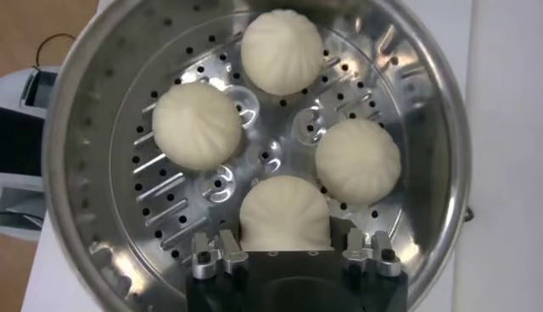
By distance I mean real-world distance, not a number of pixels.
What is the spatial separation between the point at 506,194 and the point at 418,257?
0.28 m

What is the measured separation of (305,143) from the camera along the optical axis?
0.860 feet

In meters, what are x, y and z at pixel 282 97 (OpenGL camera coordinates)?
(0.008, 0.060, -0.267)

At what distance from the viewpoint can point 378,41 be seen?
0.794 ft

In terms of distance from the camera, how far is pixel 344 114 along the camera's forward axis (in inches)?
10.33

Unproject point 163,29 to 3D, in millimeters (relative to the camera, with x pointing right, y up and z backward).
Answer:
(-99, 118, -249)

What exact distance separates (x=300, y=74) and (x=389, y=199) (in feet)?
0.44

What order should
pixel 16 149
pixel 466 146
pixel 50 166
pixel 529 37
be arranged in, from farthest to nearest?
pixel 16 149, pixel 529 37, pixel 466 146, pixel 50 166

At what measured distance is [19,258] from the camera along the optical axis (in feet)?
3.40

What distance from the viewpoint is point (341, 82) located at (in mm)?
271

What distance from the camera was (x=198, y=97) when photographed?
220 mm

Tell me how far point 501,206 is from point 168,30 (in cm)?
46.9

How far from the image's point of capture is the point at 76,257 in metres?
0.17

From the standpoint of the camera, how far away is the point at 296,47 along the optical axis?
0.23 meters

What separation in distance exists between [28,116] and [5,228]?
368mm

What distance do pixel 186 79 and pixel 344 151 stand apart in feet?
0.53

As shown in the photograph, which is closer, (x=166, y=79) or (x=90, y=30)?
(x=90, y=30)

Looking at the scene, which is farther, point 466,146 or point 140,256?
point 140,256

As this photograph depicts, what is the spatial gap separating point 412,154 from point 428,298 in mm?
278

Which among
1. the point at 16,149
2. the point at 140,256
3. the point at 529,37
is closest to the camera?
the point at 140,256

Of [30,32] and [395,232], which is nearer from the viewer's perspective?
[395,232]

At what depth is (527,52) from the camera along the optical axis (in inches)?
14.90

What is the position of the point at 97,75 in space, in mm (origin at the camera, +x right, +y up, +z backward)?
(-136, 67, -215)
